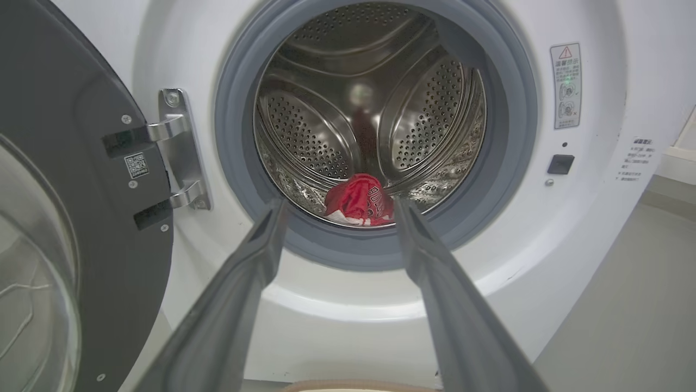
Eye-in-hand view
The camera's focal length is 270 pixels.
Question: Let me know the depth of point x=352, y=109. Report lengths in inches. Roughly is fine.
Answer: Around 25 inches.

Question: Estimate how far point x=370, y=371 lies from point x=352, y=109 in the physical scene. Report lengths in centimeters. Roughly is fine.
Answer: Somewhere around 54 centimeters.

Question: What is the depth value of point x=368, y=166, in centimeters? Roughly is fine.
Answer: It's about 71 centimeters away.

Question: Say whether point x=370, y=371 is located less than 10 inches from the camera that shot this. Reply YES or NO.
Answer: NO

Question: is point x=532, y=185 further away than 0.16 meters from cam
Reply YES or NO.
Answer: YES

